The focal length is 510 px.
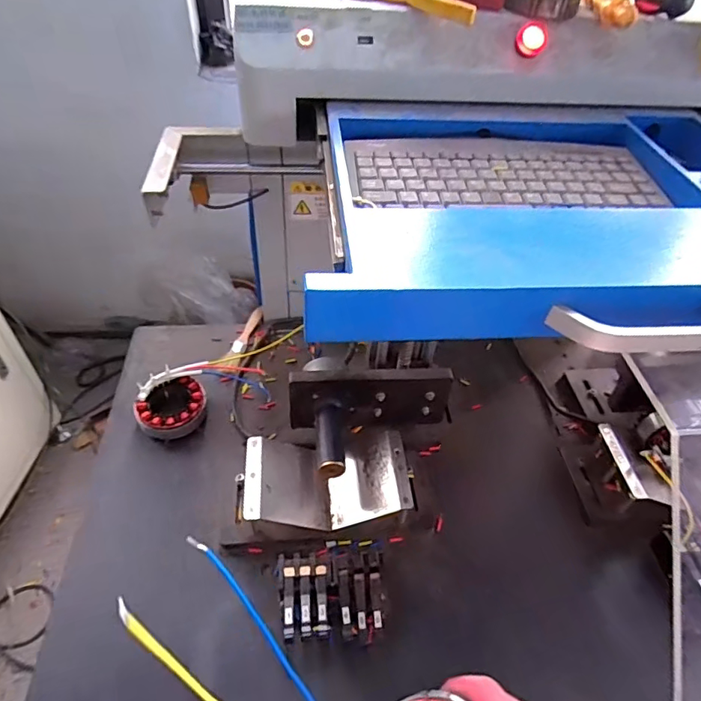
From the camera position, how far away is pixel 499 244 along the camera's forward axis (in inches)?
14.73

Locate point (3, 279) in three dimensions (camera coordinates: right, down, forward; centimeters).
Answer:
(-116.3, -23.8, 169.3)

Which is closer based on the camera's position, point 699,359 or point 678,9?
point 678,9

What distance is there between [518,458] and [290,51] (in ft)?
1.78

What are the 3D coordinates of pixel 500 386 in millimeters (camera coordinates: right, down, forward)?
(223, 54, 756)

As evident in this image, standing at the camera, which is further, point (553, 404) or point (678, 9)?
point (553, 404)

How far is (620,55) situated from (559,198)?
212mm

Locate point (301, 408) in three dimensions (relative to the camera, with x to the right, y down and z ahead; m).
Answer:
(-0.058, 0.068, 0.599)

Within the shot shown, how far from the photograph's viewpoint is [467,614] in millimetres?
541

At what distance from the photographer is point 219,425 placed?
678mm

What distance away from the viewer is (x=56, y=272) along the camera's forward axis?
174.4cm

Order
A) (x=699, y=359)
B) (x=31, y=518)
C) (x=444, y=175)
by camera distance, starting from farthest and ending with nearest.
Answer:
(x=31, y=518) > (x=699, y=359) > (x=444, y=175)

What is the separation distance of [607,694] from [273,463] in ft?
1.32

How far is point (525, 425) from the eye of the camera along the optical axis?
70.2 centimetres

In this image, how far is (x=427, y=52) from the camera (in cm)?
50.5

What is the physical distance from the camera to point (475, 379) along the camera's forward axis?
0.76m

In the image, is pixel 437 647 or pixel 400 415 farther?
pixel 400 415

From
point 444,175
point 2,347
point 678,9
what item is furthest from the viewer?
point 2,347

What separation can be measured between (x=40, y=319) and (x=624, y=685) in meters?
1.90

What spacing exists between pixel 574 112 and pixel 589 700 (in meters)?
0.59

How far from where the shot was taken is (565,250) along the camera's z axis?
0.37 metres

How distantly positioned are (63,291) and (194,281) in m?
0.69

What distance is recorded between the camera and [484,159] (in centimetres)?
49.1
